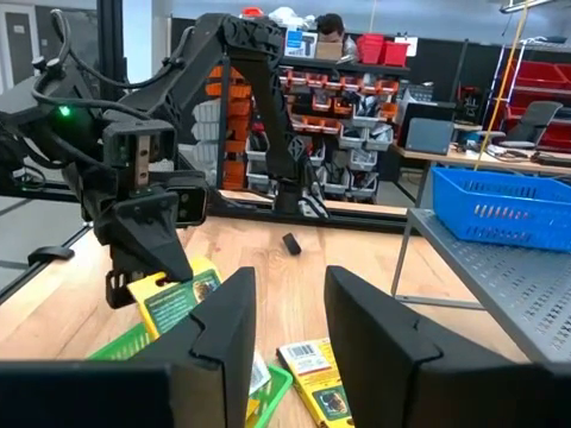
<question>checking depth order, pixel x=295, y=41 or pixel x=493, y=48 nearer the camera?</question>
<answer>pixel x=295, y=41</answer>
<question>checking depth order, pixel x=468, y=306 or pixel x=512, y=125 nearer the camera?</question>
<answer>pixel x=468, y=306</answer>
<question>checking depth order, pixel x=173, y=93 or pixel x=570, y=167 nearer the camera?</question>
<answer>pixel x=173, y=93</answer>
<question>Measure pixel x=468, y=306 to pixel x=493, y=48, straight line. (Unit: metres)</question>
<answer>about 5.20 metres</answer>
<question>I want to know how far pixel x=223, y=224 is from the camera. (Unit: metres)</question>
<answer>about 0.76 metres</answer>
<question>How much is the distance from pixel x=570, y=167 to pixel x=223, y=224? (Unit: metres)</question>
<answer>about 2.42 metres</answer>
